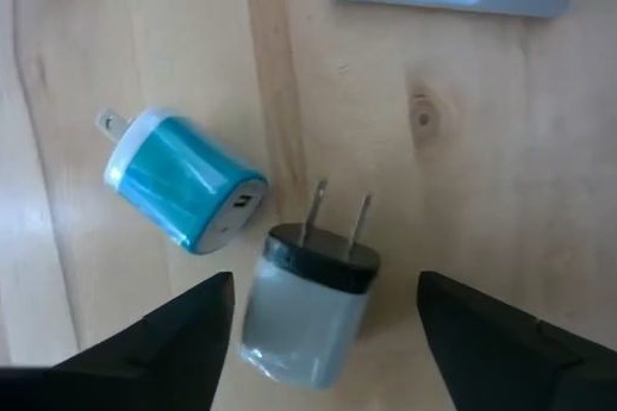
If the teal charger plug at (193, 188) were shoved sideways into the grey plug-in charger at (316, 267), which side of the teal charger plug would take the hit, left or right, as the camera sees it? Answer in JSON.
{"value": "right"}
With the camera turning leftward, would whatever is at the centre of the current view leave the shot earlier or later than the teal charger plug? Answer in JSON.
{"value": "earlier"}
